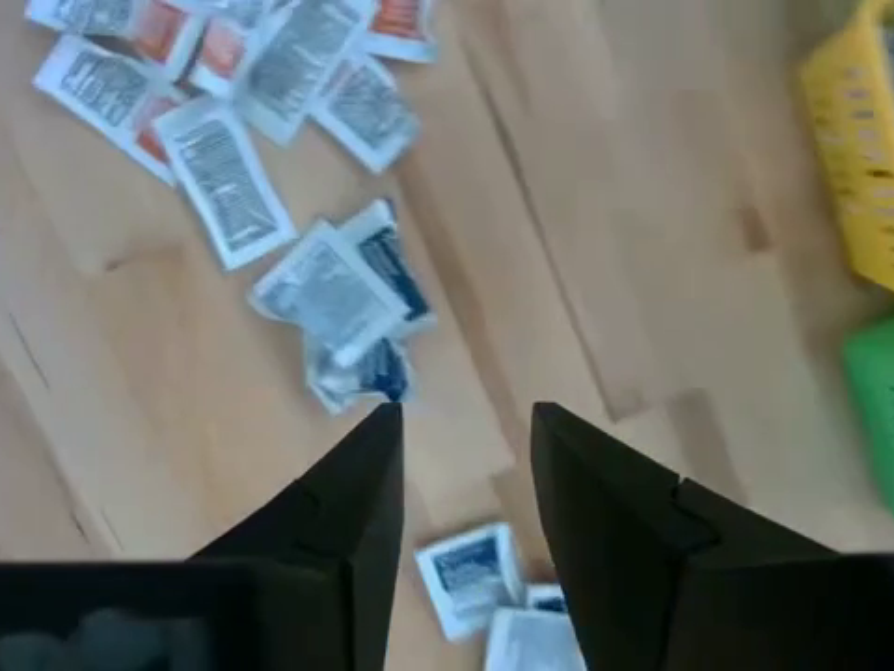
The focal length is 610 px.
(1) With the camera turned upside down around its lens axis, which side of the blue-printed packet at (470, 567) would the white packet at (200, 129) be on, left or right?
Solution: right
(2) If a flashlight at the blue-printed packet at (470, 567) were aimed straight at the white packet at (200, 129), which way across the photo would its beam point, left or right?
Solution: left
